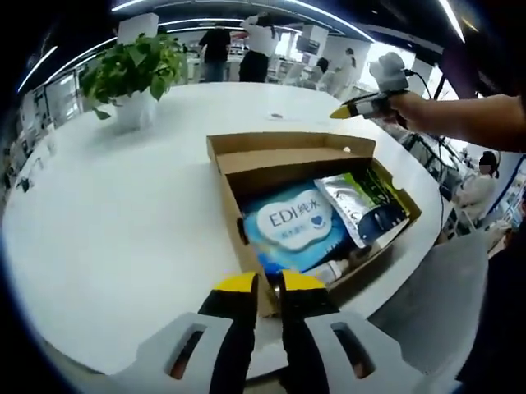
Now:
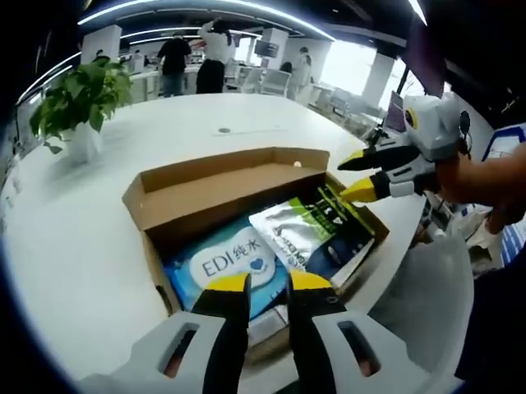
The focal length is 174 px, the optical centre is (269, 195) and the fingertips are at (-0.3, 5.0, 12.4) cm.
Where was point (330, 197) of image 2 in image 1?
[375, 178]
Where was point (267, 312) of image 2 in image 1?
[322, 265]
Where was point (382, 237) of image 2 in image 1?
[415, 217]
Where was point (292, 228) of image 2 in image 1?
[347, 194]
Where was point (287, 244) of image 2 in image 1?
[343, 205]
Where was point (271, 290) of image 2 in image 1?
[327, 244]
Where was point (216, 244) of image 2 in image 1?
[282, 200]
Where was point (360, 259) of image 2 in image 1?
[398, 231]
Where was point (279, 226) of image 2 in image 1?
[336, 191]
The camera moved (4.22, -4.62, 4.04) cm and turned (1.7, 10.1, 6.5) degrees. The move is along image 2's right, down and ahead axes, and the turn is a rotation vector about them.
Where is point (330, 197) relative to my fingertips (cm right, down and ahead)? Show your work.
In image 1: (375, 178)
Lens distortion: too large to triangulate
Depth ≈ 27.5 cm
Right of the camera ≈ 10.1 cm
Down from the camera ≈ 0.3 cm
Offset = (right, down, depth) - fingertips = (10.1, 0.3, 27.5) - (-0.3, 5.0, 12.4) = (10.4, -4.7, 15.1) cm
Between the fingers? no
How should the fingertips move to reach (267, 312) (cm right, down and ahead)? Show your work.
In image 1: (322, 265)
Lens distortion: too large to triangulate
Depth ≈ 16.8 cm
Right of the camera ≈ -0.2 cm
Down from the camera ≈ 13.5 cm
Offset = (right, down, depth) - fingertips = (-0.2, 13.5, 16.8) - (-0.3, 5.0, 12.4) = (0.1, 8.5, 4.4) cm
Between the fingers? no
